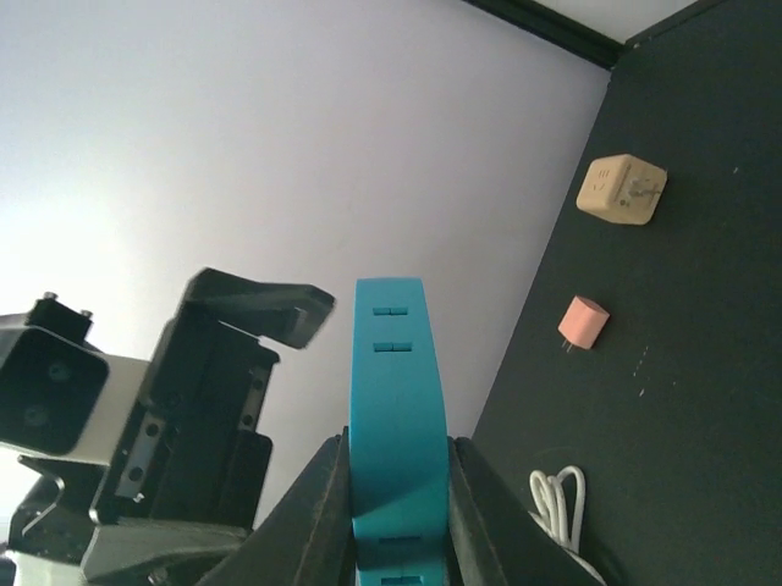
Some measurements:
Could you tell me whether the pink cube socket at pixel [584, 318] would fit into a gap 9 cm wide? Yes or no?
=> Yes
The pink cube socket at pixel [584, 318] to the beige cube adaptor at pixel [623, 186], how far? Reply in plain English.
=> Measured point to point, the pink cube socket at pixel [584, 318] and the beige cube adaptor at pixel [623, 186] are 13.6 cm apart.
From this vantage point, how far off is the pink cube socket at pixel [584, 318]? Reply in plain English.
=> The scene depth at the pink cube socket at pixel [584, 318] is 49.2 cm.
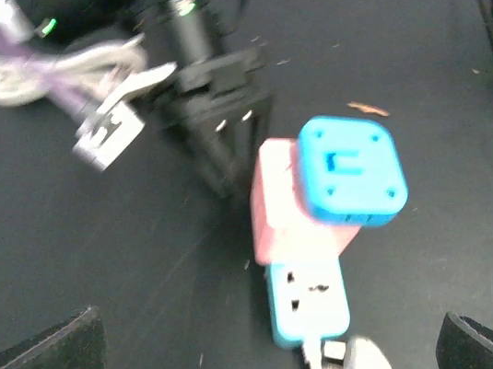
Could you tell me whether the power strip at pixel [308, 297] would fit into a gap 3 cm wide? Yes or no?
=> No
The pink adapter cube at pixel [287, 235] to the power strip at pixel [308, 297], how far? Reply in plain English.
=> Measured point to point, the pink adapter cube at pixel [287, 235] and the power strip at pixel [308, 297] are 5.5 cm apart.
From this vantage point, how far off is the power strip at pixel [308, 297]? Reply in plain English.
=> The scene depth at the power strip at pixel [308, 297] is 24.5 cm.
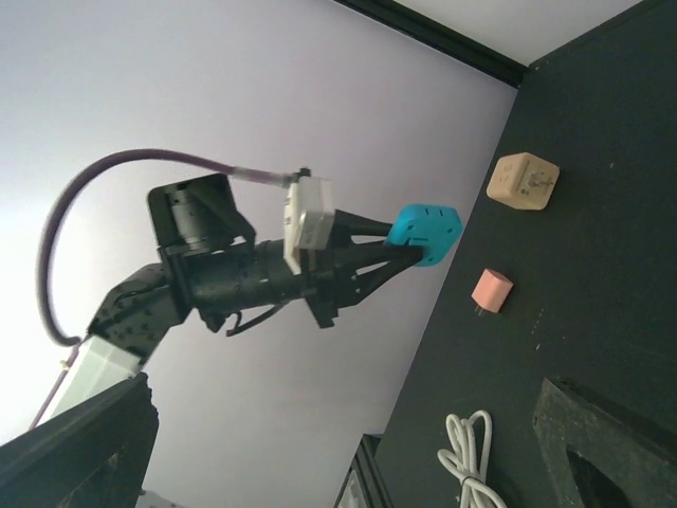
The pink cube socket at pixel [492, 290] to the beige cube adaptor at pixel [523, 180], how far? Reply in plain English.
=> Measured point to point, the pink cube socket at pixel [492, 290] and the beige cube adaptor at pixel [523, 180] are 13.8 cm apart.
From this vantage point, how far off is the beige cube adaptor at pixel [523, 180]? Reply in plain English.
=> The scene depth at the beige cube adaptor at pixel [523, 180] is 49.3 cm.
